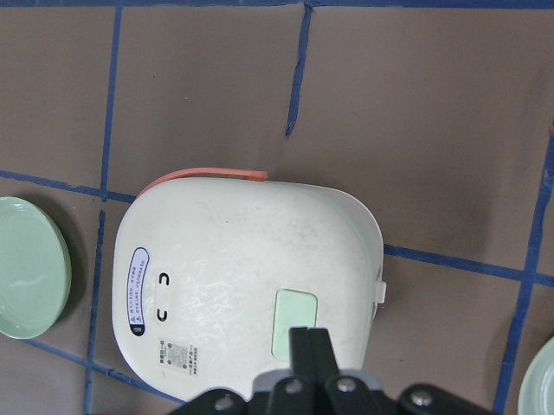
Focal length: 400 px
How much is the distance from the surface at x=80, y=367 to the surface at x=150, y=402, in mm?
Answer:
119 millimeters
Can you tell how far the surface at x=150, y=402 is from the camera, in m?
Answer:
0.518 meters
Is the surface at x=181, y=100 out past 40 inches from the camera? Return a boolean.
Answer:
false
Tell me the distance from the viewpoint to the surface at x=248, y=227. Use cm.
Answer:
25.0 centimeters
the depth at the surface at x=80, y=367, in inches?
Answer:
21.8 inches
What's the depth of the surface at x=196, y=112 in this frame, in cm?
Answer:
46.5 centimeters
